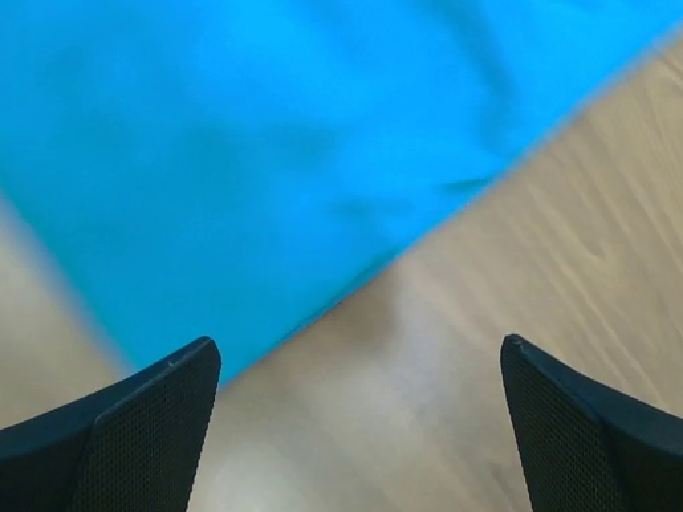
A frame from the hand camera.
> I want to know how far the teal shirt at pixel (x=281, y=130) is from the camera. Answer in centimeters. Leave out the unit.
21.4
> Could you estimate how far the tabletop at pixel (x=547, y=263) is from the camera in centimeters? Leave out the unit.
24.5
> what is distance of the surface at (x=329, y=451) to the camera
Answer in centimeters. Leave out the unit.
23.7
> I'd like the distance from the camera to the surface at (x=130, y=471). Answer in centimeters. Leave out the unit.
9.9
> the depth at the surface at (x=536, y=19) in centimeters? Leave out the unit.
22.7
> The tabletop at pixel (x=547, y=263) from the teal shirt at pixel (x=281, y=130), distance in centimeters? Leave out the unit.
13.8
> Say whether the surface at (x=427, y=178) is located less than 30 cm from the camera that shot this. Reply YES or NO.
YES
